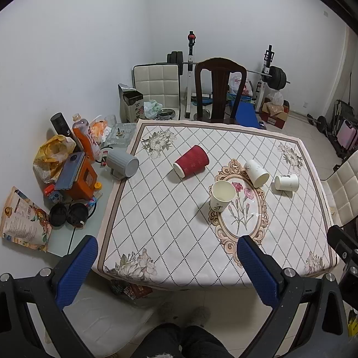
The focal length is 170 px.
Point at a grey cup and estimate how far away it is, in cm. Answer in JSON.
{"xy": [123, 164], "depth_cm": 57.5}
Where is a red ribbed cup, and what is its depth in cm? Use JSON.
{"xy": [191, 163], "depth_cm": 57.1}
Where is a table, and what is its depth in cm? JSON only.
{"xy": [170, 248], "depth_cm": 47.8}
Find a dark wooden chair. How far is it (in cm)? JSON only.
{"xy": [217, 88], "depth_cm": 115.0}
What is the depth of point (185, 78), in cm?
200.7
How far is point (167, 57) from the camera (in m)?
1.57
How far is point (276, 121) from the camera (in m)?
1.89
